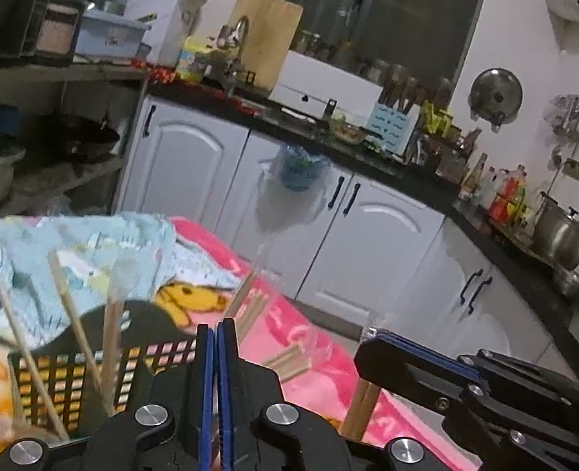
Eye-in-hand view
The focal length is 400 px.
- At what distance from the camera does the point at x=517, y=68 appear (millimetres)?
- The depth is 1743 millimetres.
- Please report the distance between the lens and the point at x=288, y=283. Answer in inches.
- It's 64.4 inches away.
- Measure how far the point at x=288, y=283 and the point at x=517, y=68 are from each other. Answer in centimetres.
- They're about 166.0 centimetres apart.
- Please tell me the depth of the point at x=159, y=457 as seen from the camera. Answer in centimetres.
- About 6.5 centimetres from the camera.
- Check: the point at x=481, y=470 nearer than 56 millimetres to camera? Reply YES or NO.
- NO
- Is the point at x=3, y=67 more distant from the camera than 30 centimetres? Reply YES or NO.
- YES
